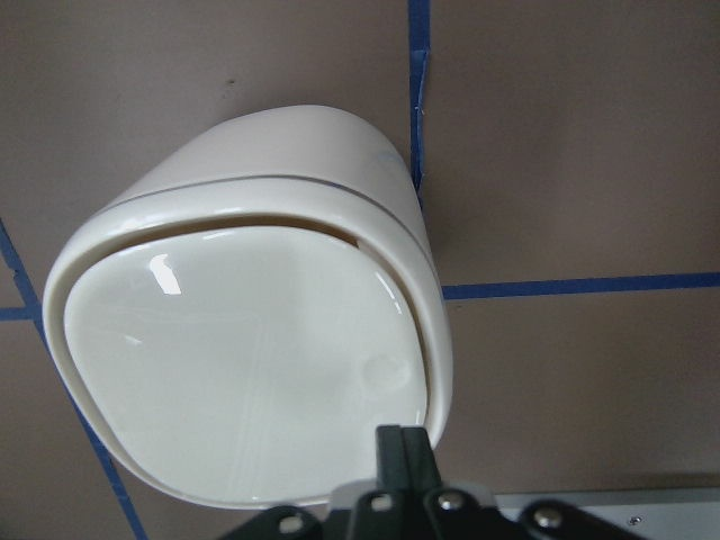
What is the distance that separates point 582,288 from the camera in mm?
307

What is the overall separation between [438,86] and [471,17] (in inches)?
1.30

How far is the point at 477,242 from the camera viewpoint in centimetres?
29.4

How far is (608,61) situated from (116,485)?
44.5 cm

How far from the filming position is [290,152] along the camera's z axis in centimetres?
16.9

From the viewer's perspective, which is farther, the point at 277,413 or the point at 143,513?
the point at 143,513

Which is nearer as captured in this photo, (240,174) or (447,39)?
(240,174)

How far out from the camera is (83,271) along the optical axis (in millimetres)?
153

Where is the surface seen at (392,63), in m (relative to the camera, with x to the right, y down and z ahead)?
(0.012, -0.097, 0.248)

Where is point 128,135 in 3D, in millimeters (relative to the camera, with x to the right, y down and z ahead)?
(-123, -68, 269)

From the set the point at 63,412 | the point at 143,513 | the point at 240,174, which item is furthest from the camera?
the point at 143,513

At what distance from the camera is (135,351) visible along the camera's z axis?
16.3 cm

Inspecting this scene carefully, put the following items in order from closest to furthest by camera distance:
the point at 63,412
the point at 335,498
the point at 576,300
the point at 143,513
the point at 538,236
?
the point at 335,498
the point at 538,236
the point at 576,300
the point at 63,412
the point at 143,513

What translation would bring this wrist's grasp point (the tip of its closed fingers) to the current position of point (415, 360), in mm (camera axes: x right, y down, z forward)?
(5, -31, 4)

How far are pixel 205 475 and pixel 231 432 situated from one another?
2.6 centimetres

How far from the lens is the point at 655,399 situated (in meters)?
0.35

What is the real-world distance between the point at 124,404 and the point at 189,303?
0.05 meters

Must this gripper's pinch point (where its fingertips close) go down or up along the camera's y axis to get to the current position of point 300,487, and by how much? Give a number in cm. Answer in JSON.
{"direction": "down", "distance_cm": 2.3}

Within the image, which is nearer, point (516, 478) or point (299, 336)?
point (299, 336)

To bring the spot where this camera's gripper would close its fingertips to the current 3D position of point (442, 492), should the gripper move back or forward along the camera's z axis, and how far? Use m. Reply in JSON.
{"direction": "back", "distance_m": 0.044}

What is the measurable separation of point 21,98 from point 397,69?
0.621 feet

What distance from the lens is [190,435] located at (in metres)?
0.18

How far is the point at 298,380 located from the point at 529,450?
271 mm

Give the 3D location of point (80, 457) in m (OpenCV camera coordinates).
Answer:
(-0.218, 0.145, 0.394)

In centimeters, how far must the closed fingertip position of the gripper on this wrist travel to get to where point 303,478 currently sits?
5.0

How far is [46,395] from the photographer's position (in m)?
0.36

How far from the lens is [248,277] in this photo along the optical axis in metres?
0.15
